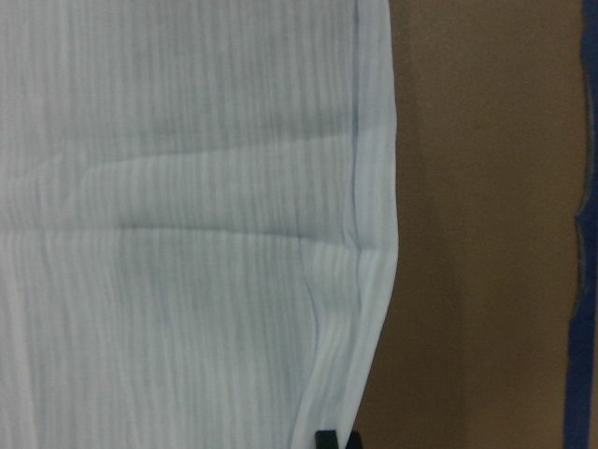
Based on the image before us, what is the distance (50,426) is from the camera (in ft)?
0.58

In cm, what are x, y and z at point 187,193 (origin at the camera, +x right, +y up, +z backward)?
(-4.6, 1.2, -17.5)

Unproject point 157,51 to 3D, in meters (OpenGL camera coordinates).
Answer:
(-0.059, 0.071, -0.179)

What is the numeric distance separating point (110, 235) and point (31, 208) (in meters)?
0.04

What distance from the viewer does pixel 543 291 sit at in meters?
0.17

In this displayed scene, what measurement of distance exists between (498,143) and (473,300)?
64 mm

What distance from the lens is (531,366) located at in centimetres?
17.1

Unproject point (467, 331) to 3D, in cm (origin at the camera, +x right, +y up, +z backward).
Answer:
(6.7, -4.3, -17.2)

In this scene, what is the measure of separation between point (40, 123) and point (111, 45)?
44 millimetres

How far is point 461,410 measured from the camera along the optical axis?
0.17m

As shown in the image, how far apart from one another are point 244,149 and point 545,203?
0.12m

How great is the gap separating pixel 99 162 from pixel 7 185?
0.130ft

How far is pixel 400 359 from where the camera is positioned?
0.567ft

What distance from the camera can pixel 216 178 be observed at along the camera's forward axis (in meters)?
0.18

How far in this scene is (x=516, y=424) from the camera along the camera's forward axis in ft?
0.56

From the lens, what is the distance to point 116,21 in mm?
180

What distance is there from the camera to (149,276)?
17.6 cm

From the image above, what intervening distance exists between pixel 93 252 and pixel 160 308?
0.04 metres
